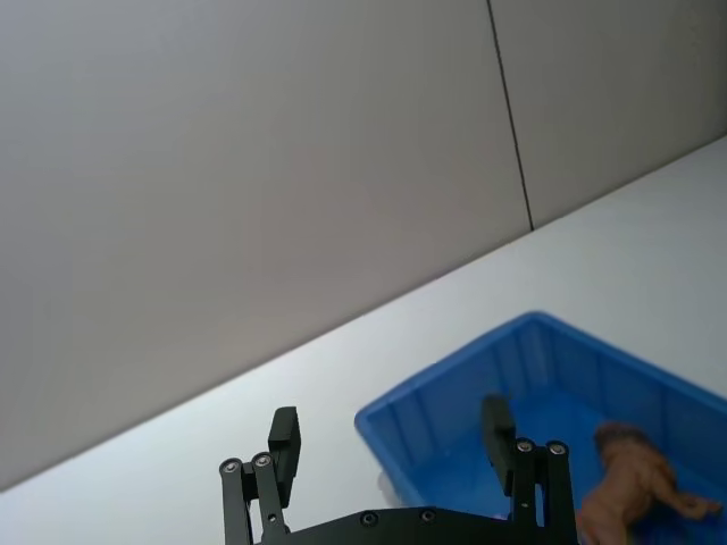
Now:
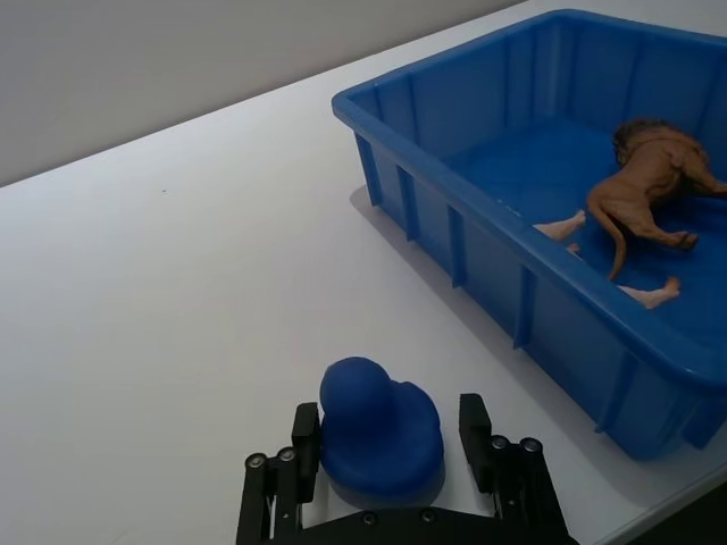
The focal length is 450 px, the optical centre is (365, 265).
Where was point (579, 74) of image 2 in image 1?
[561, 361]
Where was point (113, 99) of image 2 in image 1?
[180, 366]
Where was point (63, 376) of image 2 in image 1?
out of view
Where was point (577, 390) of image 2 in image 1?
out of view
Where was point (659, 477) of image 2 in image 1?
out of view
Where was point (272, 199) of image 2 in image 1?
[311, 483]
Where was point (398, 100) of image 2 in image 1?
[408, 410]
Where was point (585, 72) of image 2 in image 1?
[564, 360]
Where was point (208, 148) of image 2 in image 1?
[257, 414]
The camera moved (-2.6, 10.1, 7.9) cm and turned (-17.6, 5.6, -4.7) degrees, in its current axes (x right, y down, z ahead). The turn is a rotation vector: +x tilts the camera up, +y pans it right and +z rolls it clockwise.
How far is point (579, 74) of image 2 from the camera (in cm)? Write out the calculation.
Match in image 1: (561, 361)
Lens distortion: small
With the camera's turn undone = (561, 361) rotated by (17.6, -5.6, 4.7) degrees = (504, 233)
Parallax in y = 233 − 74 = 159 px
Pixels from centre = 233 − 265 = -32 px
Depth = (focal length × move down − pixels from centre × move ahead) / parallax = (450 × 10.1 − (-32) × 7.9) / 159 = (4545 − (-252.8)) / 159 = 4797.8 / 159 = 30.2 cm
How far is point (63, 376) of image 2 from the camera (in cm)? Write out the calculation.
Match in image 1: out of view, so can't triangulate
Estimated depth ≈ 21.8 cm
